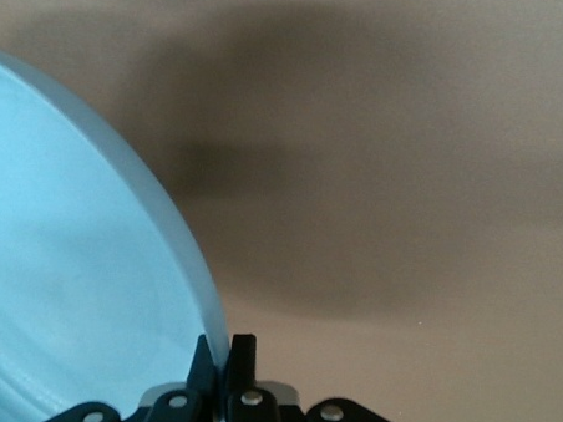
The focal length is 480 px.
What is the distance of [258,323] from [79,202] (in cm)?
21.1

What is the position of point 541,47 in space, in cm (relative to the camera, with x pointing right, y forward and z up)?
(12.1, 22.4, 7.6)

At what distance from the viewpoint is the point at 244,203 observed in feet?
0.986

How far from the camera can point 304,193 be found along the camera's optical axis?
28.9 cm

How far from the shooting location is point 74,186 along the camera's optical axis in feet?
0.538

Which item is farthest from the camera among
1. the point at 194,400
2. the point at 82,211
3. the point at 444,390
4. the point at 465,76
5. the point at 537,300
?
the point at 444,390

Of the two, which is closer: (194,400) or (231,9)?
(194,400)

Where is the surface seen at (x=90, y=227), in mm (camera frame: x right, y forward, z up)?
(-70, 172, -6)

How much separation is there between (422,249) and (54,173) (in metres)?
0.210

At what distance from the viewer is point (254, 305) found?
13.59 inches

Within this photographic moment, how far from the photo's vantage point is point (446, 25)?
0.743ft

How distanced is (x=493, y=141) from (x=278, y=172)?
11.7 cm

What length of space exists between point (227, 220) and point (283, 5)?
13.7cm

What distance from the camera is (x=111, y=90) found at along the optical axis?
0.280 meters

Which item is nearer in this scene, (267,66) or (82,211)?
(82,211)

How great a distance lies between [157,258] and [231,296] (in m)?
0.183

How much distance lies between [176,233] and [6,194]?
0.287ft

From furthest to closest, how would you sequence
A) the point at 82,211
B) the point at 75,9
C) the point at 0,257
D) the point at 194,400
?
1. the point at 75,9
2. the point at 0,257
3. the point at 82,211
4. the point at 194,400

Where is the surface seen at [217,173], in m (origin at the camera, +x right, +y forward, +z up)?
(-0.039, 0.293, 0.023)

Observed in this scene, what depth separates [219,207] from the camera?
30.5 centimetres

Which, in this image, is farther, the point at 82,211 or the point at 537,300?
the point at 537,300

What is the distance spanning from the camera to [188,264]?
139 millimetres

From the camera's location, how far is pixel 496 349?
0.319m
